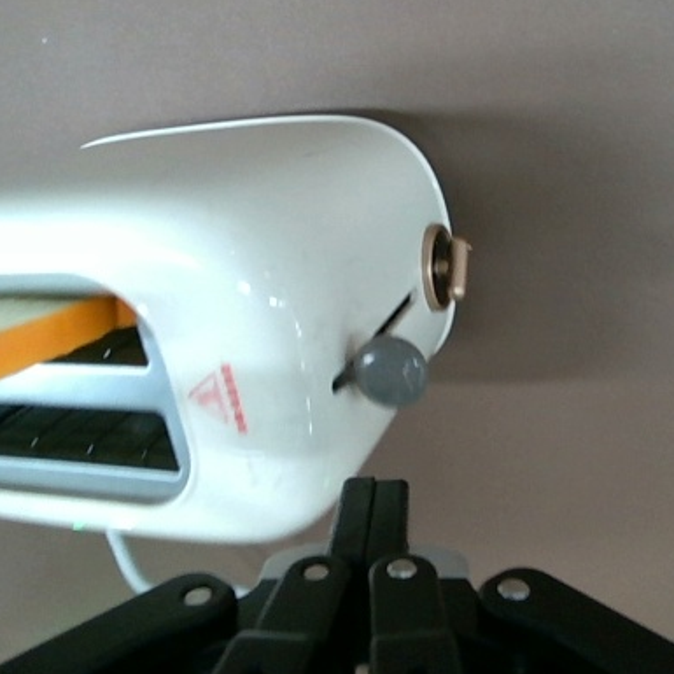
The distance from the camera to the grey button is 21 centimeters.
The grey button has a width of 2 centimeters.
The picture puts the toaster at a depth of 20 centimeters.
